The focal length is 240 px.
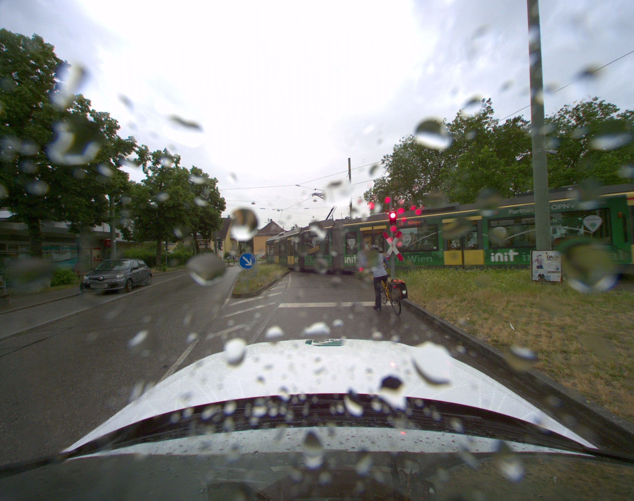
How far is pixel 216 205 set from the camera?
3053cm

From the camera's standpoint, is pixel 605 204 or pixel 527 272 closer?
pixel 527 272

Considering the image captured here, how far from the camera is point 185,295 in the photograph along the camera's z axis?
939cm

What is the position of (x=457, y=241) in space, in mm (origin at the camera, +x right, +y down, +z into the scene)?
(6134, -343, 10678)

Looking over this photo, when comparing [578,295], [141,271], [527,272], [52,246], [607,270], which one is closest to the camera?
[578,295]

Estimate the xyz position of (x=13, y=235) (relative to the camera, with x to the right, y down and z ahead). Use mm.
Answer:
(-20888, -930, 16112)

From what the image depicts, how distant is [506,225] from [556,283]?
3.95 metres

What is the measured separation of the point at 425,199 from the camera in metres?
35.3

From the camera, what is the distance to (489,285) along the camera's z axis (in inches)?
261

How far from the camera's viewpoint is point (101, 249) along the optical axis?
2289cm

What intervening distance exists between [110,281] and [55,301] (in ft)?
5.68

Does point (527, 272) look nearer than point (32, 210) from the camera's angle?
Yes

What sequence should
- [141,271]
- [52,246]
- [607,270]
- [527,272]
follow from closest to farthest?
[527,272] < [607,270] < [141,271] < [52,246]

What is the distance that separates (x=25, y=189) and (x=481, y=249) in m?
22.4

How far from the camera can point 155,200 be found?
20.7 m

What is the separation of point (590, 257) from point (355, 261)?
9.21 m

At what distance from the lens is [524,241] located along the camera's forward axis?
9333 millimetres

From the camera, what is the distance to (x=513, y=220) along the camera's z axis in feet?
31.5

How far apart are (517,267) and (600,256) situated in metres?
2.27

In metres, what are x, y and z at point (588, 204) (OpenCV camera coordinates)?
(9.45, -1.57, 8.40)

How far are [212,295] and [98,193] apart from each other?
11.5 metres

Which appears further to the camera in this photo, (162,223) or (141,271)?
(162,223)

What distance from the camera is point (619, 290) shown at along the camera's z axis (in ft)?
20.8
